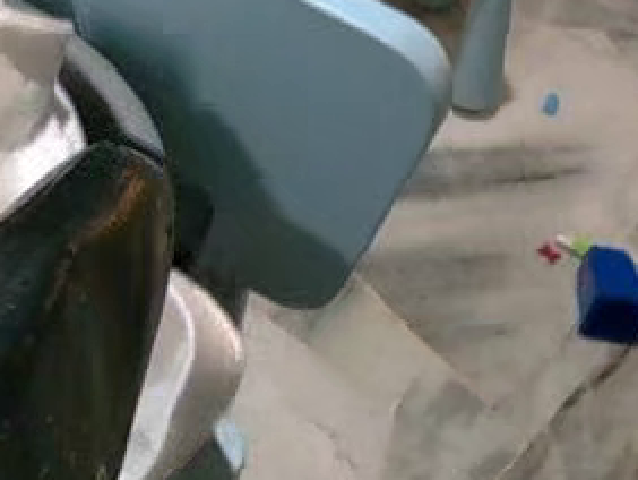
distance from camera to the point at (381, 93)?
It's roughly 40.8 centimetres from the lens.
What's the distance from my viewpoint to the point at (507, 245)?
The depth is 118.5 centimetres.
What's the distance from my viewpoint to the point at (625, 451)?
It's about 103.2 centimetres away.
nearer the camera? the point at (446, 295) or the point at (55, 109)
Should be the point at (55, 109).
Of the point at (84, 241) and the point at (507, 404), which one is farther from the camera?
The point at (507, 404), by depth.
